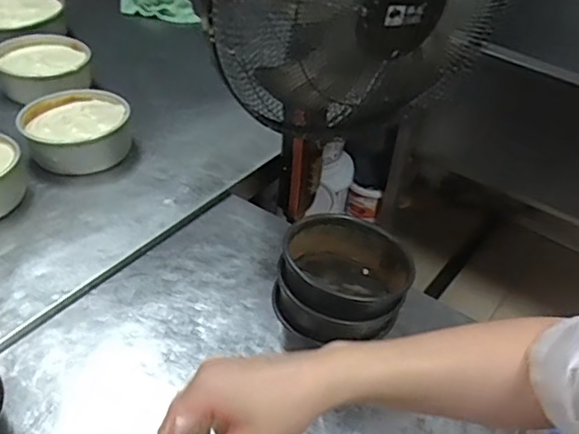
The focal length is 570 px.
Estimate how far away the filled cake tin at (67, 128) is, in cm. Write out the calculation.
Endpoints: (17, 131), (133, 131)
Actual span ~ 20.6 cm
Span in the image = 133 - 17 = 116 px
Depth = focal length * actual span / span in the image = 570 * 20.6 / 116 = 101.2 cm
